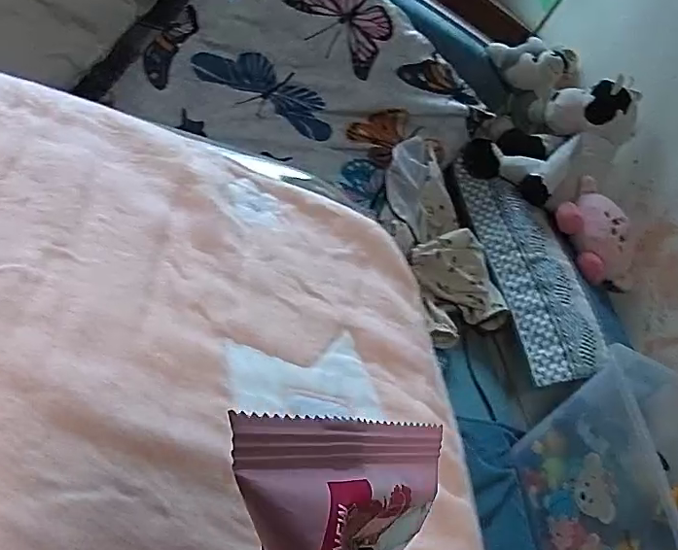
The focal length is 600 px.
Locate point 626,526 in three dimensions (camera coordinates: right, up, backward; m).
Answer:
(0.396, -0.318, -0.691)

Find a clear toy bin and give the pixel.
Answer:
(619,493)

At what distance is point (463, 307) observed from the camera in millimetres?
1048

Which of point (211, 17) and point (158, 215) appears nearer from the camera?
point (158, 215)

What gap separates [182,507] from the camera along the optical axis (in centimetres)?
22.5

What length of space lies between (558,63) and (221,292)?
1164mm

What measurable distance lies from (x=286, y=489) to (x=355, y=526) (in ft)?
0.05

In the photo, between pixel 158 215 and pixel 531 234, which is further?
pixel 531 234

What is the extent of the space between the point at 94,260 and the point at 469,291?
83.6 centimetres

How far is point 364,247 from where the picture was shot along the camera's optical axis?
0.43 metres

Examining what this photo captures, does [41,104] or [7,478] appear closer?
[7,478]

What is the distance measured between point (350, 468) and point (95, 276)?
8.52 inches

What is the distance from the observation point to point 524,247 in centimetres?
110.3

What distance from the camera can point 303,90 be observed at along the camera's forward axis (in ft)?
3.27

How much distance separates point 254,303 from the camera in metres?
0.33

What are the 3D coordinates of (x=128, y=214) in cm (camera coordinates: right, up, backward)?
(-11.5, 3.7, -31.9)

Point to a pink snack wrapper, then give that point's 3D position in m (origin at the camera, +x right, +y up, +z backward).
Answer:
[337, 483], at (0.000, -0.035, -0.096)

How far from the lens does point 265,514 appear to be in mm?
87

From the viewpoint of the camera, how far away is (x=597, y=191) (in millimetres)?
1159
